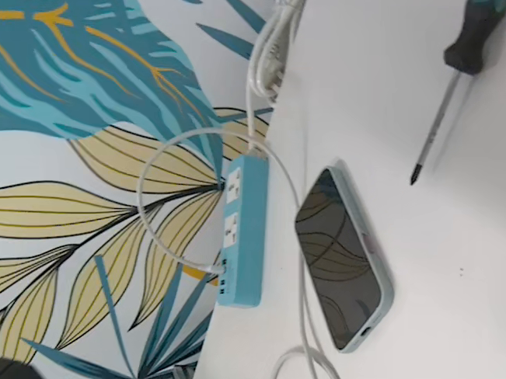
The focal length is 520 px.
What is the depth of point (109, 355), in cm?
72.8
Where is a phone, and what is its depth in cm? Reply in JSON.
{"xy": [346, 268], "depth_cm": 42.8}
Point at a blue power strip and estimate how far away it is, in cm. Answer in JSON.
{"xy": [242, 259], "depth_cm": 57.1}
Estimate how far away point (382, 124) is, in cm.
42.8
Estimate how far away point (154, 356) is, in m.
0.76
